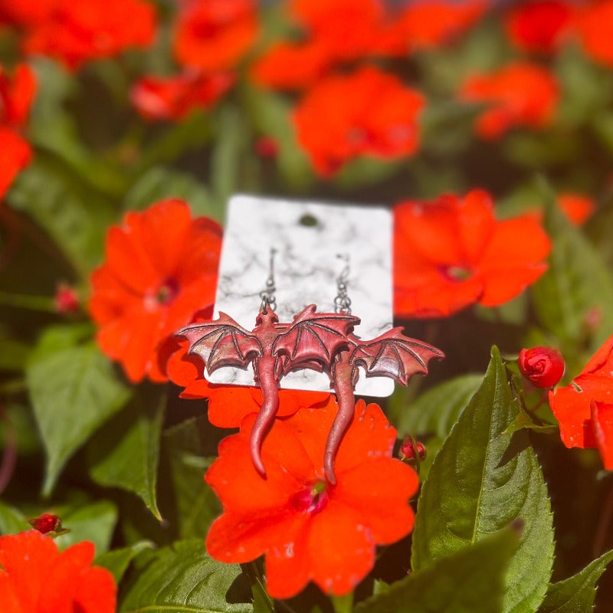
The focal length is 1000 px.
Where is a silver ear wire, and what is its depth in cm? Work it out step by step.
Pixel: (269, 286)
Opposite edges: (265, 313), (273, 247)
Size in the image = sqrt((273 - 265)**2 + (313 - 247)**2) = 66 px
Real size ~ 2.1 cm
Depth = focal length * real size / size in the image = 1000 * 2.1 / 66 = 31.8 cm
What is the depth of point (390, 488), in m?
0.267
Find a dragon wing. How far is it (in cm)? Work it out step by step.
Pixel: (393, 355)
Opposite edges: (351, 354), (443, 357)
Size in the image = sqrt((443 - 351)**2 + (357 - 354)**2) = 92 px
Real size ~ 2.7 cm
Depth = focal length * real size / size in the image = 1000 * 2.7 / 92 = 29.3 cm
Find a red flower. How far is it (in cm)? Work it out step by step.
Pixel: (311, 502)
Opposite edges: (208, 532), (412, 470)
Size in the image = sqrt((412 - 208)**2 + (532 - 470)**2) = 213 px
Real size ~ 5.8 cm
Depth = focal length * real size / size in the image = 1000 * 5.8 / 213 = 27.2 cm
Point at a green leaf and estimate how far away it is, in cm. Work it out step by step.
Pixel: (70, 401)
Opposite edges: (46, 494), (89, 342)
Size in the image = sqrt((89 - 46)**2 + (494 - 342)**2) = 158 px
Real size ~ 5.8 cm
Depth = focal length * real size / size in the image = 1000 * 5.8 / 158 = 36.7 cm
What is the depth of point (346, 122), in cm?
48.9
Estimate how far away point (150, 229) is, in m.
0.327
